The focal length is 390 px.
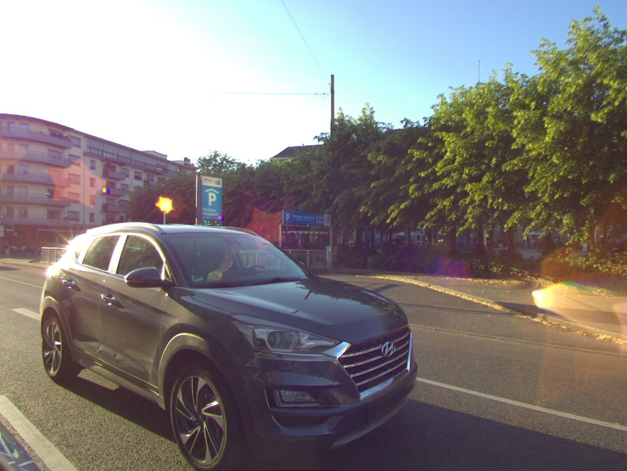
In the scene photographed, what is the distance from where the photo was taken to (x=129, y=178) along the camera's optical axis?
7099 cm

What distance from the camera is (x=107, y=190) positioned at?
64386 millimetres

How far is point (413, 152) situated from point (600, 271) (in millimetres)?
8203

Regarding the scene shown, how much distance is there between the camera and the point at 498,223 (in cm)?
1444

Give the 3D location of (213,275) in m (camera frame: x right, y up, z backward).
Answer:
(-1.17, -0.46, -4.56)

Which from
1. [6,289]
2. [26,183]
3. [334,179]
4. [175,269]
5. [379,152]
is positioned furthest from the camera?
[26,183]

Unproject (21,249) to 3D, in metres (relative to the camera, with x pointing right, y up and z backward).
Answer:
(-38.17, -1.72, -50.29)

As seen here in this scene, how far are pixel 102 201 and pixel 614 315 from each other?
7067 cm

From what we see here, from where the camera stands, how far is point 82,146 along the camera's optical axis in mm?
60734

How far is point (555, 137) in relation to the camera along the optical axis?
11655 mm

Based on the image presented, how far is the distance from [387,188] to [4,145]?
5715cm

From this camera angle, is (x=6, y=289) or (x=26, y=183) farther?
(x=26, y=183)

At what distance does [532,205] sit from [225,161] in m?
48.4

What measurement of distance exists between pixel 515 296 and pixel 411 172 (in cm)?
797

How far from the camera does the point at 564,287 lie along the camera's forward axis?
12.5 meters

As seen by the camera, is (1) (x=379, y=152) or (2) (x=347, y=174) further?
(2) (x=347, y=174)

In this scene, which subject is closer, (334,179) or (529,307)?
(529,307)

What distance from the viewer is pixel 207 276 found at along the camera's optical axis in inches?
175

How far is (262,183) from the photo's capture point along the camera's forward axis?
28691mm

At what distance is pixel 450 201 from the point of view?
50.3 ft

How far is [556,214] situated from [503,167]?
99.6 inches

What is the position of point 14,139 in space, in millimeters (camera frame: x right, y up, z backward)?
(-39886, 12447, -51186)

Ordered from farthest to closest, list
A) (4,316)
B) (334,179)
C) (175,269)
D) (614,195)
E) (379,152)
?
(334,179) → (379,152) → (614,195) → (4,316) → (175,269)
